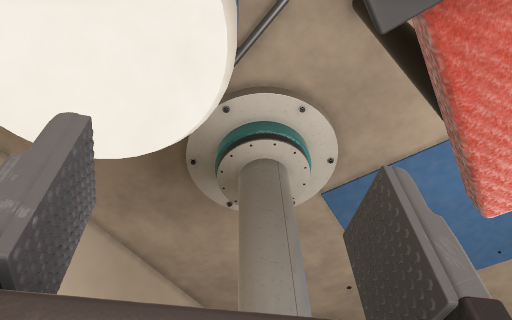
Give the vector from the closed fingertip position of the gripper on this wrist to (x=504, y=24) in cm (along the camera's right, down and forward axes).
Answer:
(23.1, -13.0, 20.2)

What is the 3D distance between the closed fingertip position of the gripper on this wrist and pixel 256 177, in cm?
99.7

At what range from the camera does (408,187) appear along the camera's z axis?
119mm

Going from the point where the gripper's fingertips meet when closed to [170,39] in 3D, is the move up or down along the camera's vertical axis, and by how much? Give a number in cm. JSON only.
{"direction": "up", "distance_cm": 15.8}

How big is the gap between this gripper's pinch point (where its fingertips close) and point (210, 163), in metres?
1.198

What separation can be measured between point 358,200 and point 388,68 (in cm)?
56.9

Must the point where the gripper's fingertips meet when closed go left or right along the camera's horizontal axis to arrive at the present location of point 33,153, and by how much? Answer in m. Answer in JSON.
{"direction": "left", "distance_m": 0.048}

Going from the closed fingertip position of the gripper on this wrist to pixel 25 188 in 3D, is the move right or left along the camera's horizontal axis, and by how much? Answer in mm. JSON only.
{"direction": "left", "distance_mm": 45}

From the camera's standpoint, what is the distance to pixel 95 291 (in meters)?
1.410

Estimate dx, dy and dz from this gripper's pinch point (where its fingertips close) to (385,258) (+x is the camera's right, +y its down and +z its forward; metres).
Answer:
(0.047, 0.022, -0.016)

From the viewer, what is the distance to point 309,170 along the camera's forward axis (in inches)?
48.51

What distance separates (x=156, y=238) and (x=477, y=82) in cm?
148.3

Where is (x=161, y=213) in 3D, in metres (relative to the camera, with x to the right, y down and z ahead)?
(-0.391, 0.221, 1.532)

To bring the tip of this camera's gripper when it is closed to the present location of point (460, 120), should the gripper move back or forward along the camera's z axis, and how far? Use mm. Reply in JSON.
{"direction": "forward", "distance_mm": 266}

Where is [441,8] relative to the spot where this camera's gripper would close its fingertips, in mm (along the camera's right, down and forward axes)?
(169, -140, 191)

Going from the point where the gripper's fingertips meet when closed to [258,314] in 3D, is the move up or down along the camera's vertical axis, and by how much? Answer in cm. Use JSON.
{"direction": "down", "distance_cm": 1.9}

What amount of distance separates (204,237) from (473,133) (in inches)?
53.76

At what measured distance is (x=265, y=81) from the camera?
1179mm

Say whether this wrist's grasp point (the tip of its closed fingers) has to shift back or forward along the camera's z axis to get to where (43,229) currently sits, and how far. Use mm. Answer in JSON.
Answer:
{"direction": "back", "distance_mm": 44}

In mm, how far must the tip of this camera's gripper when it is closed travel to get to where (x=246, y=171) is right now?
1047
